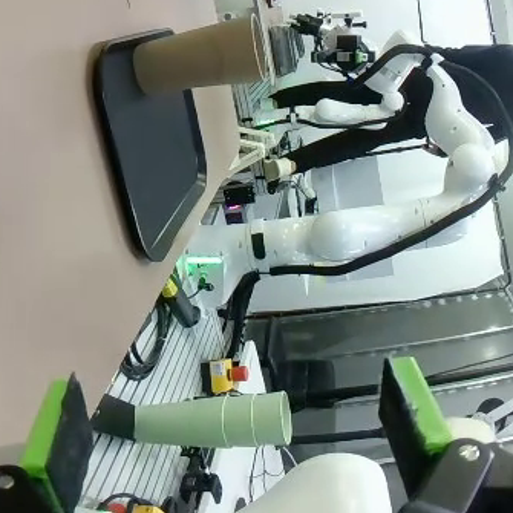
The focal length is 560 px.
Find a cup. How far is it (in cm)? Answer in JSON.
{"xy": [224, 52], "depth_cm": 62.5}
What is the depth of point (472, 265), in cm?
349.9
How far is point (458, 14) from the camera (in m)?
2.93
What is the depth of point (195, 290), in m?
1.14
